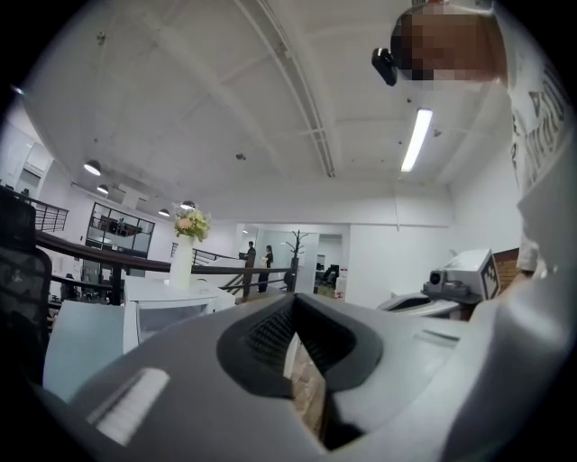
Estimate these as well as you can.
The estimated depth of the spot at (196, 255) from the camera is 455.9 cm.
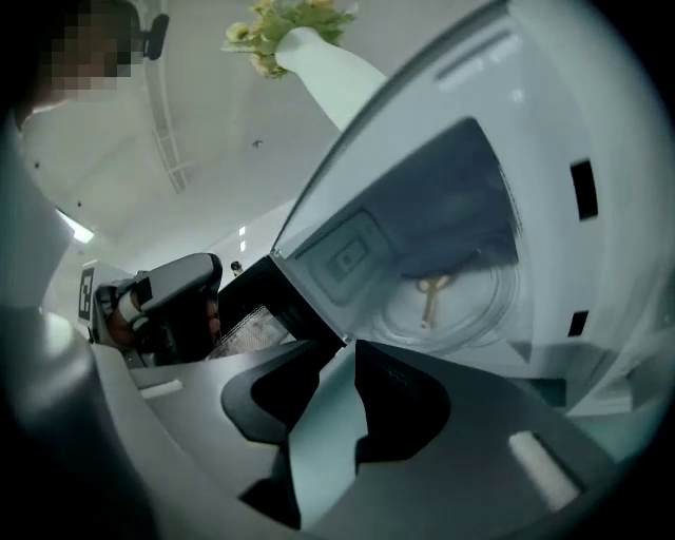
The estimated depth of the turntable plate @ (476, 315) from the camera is 14.0 cm.
